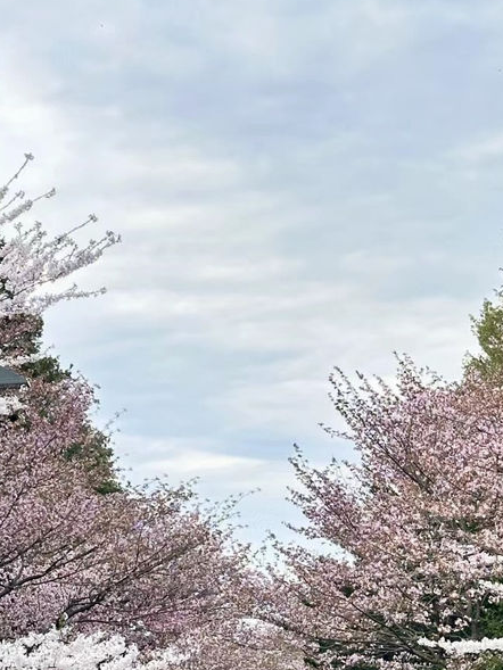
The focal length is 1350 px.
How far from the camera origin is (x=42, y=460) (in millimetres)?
20860

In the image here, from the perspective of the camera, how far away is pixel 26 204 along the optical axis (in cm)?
1298

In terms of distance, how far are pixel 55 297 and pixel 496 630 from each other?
11.4 meters

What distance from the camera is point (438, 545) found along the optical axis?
21102mm

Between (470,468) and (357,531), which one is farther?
(357,531)

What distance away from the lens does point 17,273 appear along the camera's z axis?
500 inches

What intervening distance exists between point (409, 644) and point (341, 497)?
3.57 m

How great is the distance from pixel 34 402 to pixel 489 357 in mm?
19365

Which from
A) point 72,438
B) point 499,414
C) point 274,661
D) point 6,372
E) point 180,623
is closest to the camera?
point 6,372

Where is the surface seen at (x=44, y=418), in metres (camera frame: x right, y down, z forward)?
(-3.60, 1.45, 23.36)

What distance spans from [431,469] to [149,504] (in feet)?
22.8

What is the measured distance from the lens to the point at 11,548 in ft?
65.1

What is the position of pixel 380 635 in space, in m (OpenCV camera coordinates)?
(2.30, 5.35, 23.93)

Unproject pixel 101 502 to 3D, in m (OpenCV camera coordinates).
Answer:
(-2.73, 3.05, 24.43)

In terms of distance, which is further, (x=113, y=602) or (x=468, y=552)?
(x=113, y=602)

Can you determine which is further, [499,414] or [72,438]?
[72,438]

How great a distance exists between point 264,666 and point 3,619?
25001 mm

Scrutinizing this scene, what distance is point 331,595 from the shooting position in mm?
25281

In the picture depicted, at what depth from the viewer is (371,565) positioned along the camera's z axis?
23.4 metres

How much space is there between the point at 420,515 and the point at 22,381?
9.27 metres

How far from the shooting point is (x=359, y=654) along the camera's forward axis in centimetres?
2482

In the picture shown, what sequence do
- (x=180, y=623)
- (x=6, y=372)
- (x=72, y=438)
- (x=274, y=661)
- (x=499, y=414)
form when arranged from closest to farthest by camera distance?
(x=6, y=372) < (x=499, y=414) < (x=72, y=438) < (x=180, y=623) < (x=274, y=661)

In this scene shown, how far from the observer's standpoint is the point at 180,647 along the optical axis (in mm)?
25190
